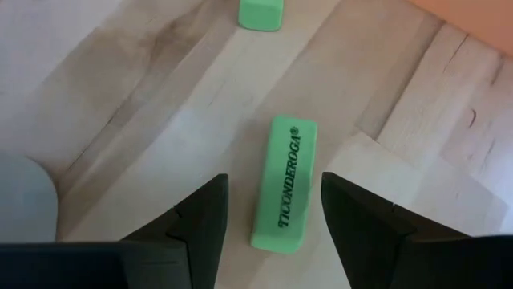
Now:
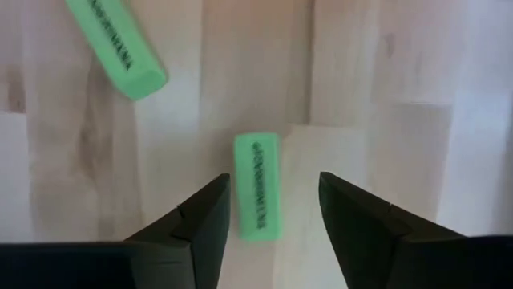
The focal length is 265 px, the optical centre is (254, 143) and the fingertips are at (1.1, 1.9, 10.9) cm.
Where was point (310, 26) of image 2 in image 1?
[413, 68]
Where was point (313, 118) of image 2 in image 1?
[381, 137]
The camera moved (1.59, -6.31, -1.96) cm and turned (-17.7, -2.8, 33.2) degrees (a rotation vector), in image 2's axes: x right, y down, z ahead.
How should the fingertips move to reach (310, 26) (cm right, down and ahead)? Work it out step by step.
Match in image 1: (413, 68)
Lens distortion: small
Without the rotation = (413, 68) rotated by (17.7, 2.8, -33.2) degrees = (356, -138)
Parallax in y = -138 - 26 = -164 px
Pixels from centre = -138 - 143 = -281 px
Depth = (focal length * move down - pixels from centre * move ahead) / parallax = (265 * (-6.31) - (-281) * (-1.96)) / (-164) = (-1672.15 - 550.76) / (-164) = -2222.91 / (-164) = 13.6 cm
Right of the camera = (x - centre x) * depth / focal length = (310 - 254) * 13.6 / 265 = 2.9 cm
Down from the camera = (y - centre y) * depth / focal length = (26 - 143) * 13.6 / 265 = -6.0 cm
From the fingertips = (right, down, depth) - fingertips = (2.9, -6.0, 13.6) - (1.1, 1.9, 10.9) = (1.8, -7.9, 2.7) cm
Is that point where the fingertips would close? no
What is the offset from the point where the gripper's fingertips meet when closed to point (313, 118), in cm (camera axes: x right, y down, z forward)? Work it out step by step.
Match in image 1: (381, 137)
Lens distortion: small
Without the rotation = (381, 137) rotated by (17.7, 2.8, -33.2) degrees = (358, -29)
Parallax in y = -29 - 118 = -147 px
Pixels from centre = -29 - 143 = -172 px
Depth = (focal length * move down - pixels from centre * move ahead) / parallax = (265 * (-6.31) - (-172) * (-1.96)) / (-147) = (-1672.15 - 337.12) / (-147) = -2009.27 / (-147) = 13.7 cm
Right of the camera = (x - centre x) * depth / focal length = (313 - 254) * 13.7 / 265 = 3.1 cm
Down from the camera = (y - centre y) * depth / focal length = (118 - 143) * 13.7 / 265 = -1.3 cm
From the fingertips = (right, down, depth) - fingertips = (3.1, -1.3, 13.7) - (1.1, 1.9, 10.9) = (2.0, -3.2, 2.8) cm
Is that point where the fingertips would close? no
